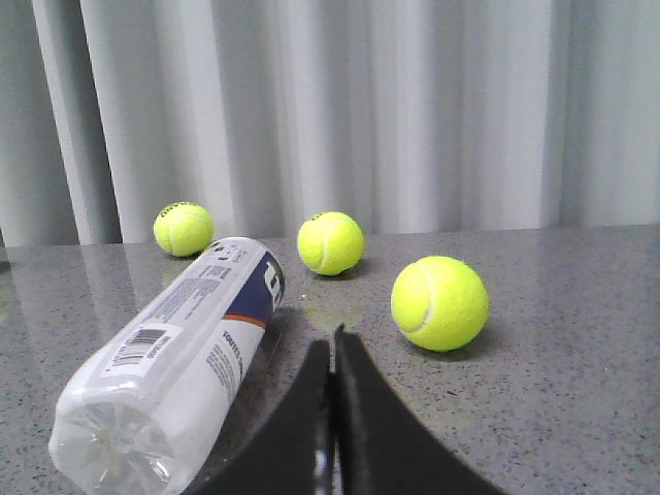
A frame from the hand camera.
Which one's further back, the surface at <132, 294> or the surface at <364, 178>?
the surface at <364, 178>
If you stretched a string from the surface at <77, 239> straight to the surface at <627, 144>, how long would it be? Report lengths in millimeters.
about 759 mm
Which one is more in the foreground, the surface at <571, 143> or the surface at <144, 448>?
the surface at <144, 448>
